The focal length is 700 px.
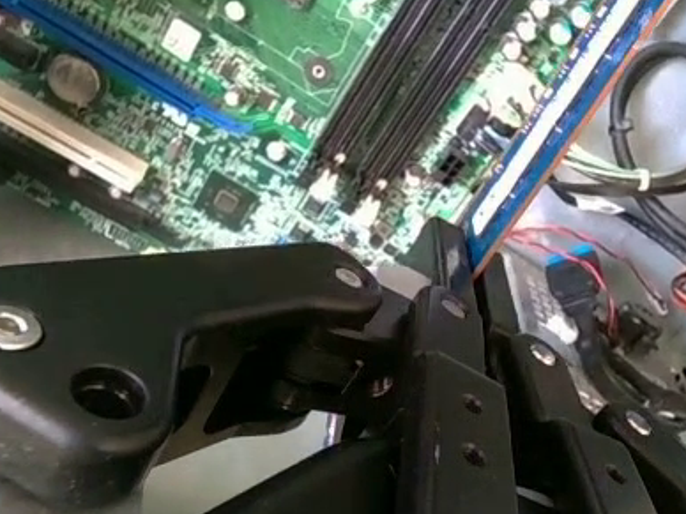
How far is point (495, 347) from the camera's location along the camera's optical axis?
0.418 ft

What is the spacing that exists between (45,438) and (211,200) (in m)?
0.26

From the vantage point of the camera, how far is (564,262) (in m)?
0.29

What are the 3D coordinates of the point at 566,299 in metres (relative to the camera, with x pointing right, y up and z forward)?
(0.092, -0.017, 0.280)

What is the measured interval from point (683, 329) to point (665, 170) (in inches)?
3.49

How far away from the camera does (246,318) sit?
9.2 centimetres

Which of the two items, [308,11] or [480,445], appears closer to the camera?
[480,445]

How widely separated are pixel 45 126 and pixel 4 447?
255 mm

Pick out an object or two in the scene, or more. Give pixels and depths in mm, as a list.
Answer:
- ram (577,90): 138 mm

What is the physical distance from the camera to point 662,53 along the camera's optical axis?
27.8 cm

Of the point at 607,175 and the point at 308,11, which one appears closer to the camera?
the point at 607,175

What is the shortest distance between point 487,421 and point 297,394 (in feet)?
0.10

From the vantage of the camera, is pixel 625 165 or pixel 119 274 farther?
pixel 625 165

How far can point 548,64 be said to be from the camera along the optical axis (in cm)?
27.5

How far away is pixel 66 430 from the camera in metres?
0.07

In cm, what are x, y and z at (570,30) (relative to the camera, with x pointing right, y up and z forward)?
(8.7, 8.7, 26.4)

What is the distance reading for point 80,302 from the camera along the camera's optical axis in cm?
8.1

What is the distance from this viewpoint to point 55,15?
0.940 ft
